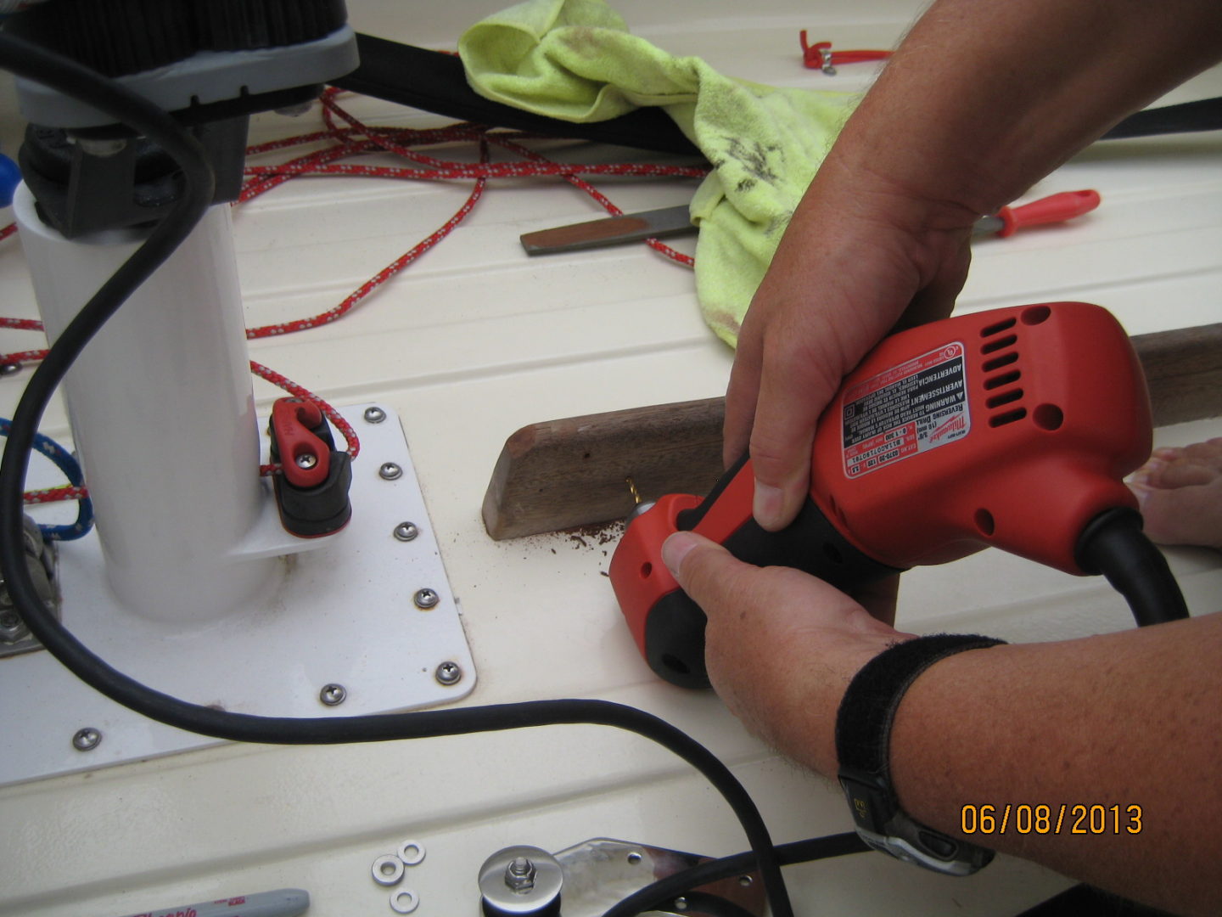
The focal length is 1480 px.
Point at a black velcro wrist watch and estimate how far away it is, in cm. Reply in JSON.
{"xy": [875, 756], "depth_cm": 58.8}
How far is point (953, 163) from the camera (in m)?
0.700
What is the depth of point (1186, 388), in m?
0.956
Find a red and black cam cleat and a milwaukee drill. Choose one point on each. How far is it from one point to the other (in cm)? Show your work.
Red and black cam cleat: at (308, 471), depth ≈ 71.6 cm
Milwaukee drill: at (938, 474), depth ≈ 65.1 cm
Offset across the image ≈ 28.9 cm
Depth offset = 71.6 - 65.1 = 6.5 cm
Straight-line distance = √(offset across the image² + depth offset²) = √(28.9² + 6.5²) = 29.6 cm
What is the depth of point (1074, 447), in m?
0.621
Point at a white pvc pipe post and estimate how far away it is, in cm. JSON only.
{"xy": [160, 416], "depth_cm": 65.7}
